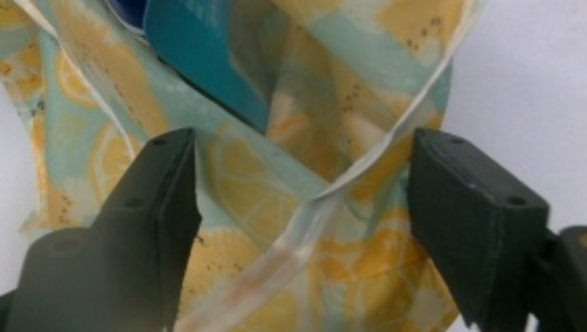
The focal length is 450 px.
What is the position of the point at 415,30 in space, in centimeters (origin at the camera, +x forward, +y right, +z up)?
(9.5, 2.6, 2.9)

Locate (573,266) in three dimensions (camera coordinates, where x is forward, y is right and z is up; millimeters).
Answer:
(64, 38, -13)

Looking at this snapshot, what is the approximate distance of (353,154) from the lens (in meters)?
0.112

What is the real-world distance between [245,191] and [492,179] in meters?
0.061

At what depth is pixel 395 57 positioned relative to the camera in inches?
3.78

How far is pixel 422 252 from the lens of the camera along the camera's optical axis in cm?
10.1

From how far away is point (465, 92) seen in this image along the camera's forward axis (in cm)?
24.4

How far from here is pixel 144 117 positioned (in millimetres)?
129

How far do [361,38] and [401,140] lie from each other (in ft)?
0.081

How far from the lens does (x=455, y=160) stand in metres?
0.086

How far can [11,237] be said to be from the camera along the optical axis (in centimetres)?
25.4

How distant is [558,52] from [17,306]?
268 millimetres

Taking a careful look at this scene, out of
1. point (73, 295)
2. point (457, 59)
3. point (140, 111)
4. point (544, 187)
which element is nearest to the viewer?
point (73, 295)

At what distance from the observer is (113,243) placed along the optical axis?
69mm

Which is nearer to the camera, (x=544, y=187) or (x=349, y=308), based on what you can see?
(x=349, y=308)

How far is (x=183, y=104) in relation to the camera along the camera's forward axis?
0.368 ft

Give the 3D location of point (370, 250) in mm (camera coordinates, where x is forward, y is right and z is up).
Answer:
(107, 17, -19)

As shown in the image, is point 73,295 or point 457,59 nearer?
point 73,295

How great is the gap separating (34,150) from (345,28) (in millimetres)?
236

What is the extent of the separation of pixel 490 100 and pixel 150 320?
218 mm

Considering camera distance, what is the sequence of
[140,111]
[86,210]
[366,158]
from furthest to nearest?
[86,210] > [140,111] > [366,158]

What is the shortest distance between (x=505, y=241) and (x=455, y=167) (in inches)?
0.66

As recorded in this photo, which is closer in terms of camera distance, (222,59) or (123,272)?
(123,272)
